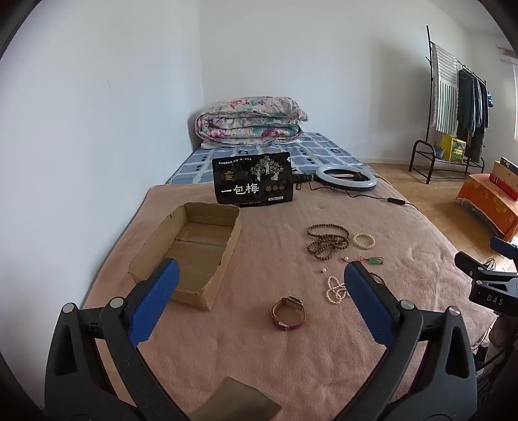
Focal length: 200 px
ok so the cardboard box @ (198, 235) and the black snack bag, which one is further away from the camera in this shot
Answer: black snack bag
What's the black snack bag's width? Report lengths in meters. Just the number.
Answer: 0.152
Looking at this photo, is the pink blanket @ (313, 367) or the red-strapped watch farther from where the picture was taken?
Answer: red-strapped watch
What would a ruler say the black snack bag is, lengthwise? Report lengths in meters. Just the number.
Answer: 0.236
